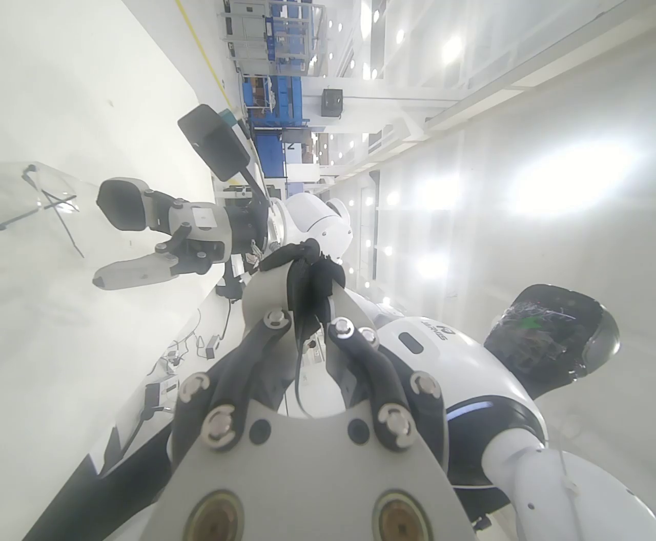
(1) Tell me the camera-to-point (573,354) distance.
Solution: 18 inches.
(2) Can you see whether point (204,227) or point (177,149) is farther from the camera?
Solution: Point (177,149).
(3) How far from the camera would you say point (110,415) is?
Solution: 12 inches.
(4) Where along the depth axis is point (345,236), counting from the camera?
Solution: 13 inches.
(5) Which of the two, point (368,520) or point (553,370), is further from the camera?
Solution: Point (553,370).
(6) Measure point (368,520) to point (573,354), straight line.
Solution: 26 inches.
